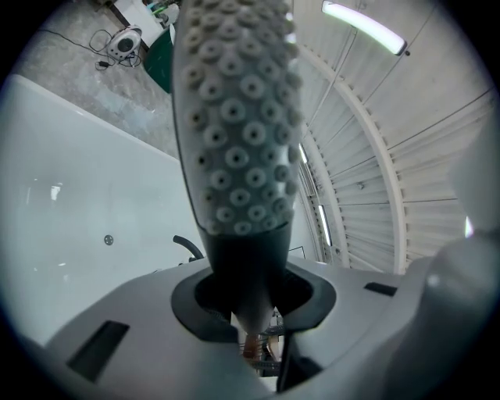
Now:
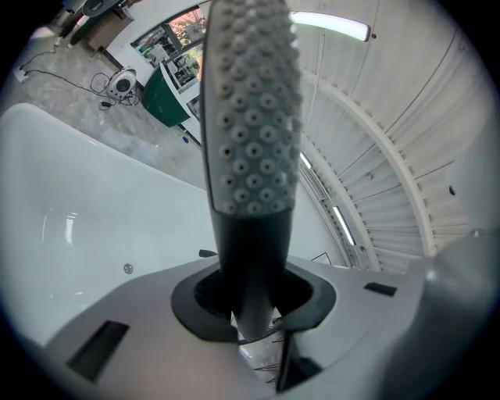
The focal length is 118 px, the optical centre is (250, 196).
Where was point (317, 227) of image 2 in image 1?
[299, 221]
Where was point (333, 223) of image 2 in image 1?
[316, 220]
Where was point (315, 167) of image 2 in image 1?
[310, 163]
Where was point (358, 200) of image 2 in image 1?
[343, 205]
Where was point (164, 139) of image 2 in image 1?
[161, 105]
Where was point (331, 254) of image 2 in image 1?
[307, 249]
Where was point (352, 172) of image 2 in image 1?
[345, 177]
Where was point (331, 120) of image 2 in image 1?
[338, 121]
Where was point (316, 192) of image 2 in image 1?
[305, 187]
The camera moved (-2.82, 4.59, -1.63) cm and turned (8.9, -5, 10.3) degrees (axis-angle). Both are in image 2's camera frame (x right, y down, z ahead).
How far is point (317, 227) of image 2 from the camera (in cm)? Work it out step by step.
Match in image 1: (299, 221)
Lens distortion: too large to triangulate
Estimated depth ≈ 374.4 cm
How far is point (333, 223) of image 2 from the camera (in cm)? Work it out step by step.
Match in image 1: (316, 220)
Lens distortion: too large to triangulate
Estimated depth ≈ 366.9 cm
